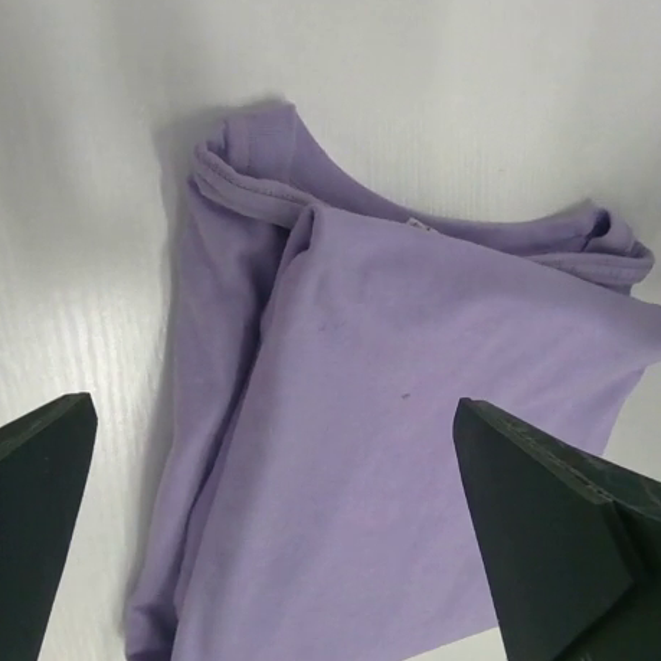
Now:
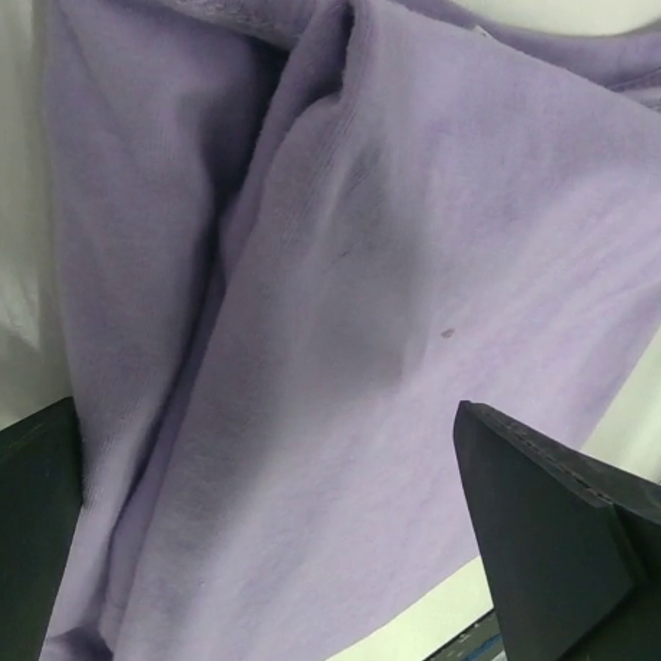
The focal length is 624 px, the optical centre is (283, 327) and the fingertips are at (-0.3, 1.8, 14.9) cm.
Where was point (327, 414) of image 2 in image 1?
[322, 438]
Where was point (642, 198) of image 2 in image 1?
[528, 315]
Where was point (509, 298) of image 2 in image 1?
[449, 380]
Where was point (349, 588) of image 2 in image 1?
[354, 612]
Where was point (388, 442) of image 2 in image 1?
[375, 476]
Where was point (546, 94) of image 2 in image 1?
[447, 253]
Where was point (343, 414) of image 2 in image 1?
[335, 440]
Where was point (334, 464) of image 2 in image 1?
[332, 479]
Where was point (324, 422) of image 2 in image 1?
[321, 444]
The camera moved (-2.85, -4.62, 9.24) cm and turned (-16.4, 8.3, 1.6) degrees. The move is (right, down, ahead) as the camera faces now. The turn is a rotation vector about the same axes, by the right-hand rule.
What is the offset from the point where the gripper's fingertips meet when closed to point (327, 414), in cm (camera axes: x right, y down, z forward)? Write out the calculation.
Same point in image 1: (322, 438)
Lens distortion: small
Without the rotation = (322, 438) rotated by (16.4, -8.3, -1.6) degrees = (231, 258)
Disparity in y = 258 - 414 = -156 px
Pixels from centre = 258 - 327 = -69 px
Depth = (focal length * move down - pixels from centre * move ahead) / disparity = (624 * (-4.62) - (-69) * 9.24) / (-156) = (-2882.88 - (-637.56)) / (-156) = -2245.32 / (-156) = 14.4 cm
Right of the camera = (x - centre x) * depth / focal length = (327 - 283) * 14.4 / 624 = 1.0 cm
Down from the camera = (y - centre y) * depth / focal length = (414 - 327) * 14.4 / 624 = 2.0 cm
Offset = (right, down, depth) - fingertips = (1.0, 2.0, 14.4) - (-0.3, 1.8, 14.9) = (1.3, 0.2, -0.5) cm
Between the fingers? yes
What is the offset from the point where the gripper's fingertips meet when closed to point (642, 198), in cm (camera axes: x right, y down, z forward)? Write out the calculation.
Same point in image 1: (528, 315)
Lens distortion: small
Without the rotation = (528, 315) rotated by (16.4, -8.3, -1.6) degrees = (434, 129)
Disparity in x = 434 - 642 = -208 px
Pixels from centre = 434 - 283 = 151 px
Depth = (focal length * move right - pixels from centre * move ahead) / disparity = (624 * (-2.85) - 151 * 9.24) / (-208) = (-1778.4 - 1395.24) / (-208) = -3173.64 / (-208) = 15.3 cm
Right of the camera = (x - centre x) * depth / focal length = (642 - 283) * 15.3 / 624 = 8.8 cm
Down from the camera = (y - centre y) * depth / focal length = (198 - 327) * 15.3 / 624 = -3.2 cm
Offset = (right, down, depth) - fingertips = (8.8, -3.2, 15.3) - (-0.3, 1.8, 14.9) = (9.1, -5.0, 0.4) cm
Between the fingers? no
